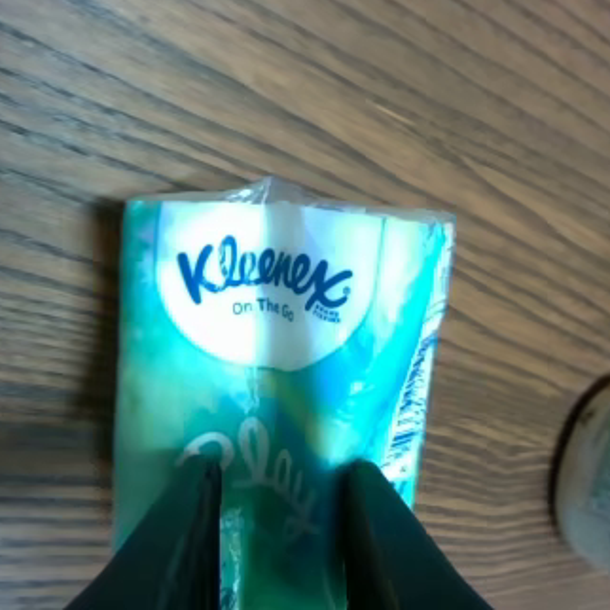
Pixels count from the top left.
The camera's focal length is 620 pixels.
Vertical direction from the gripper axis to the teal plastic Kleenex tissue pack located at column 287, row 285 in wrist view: Up.
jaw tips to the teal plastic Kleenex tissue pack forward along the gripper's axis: 0.4 inches.
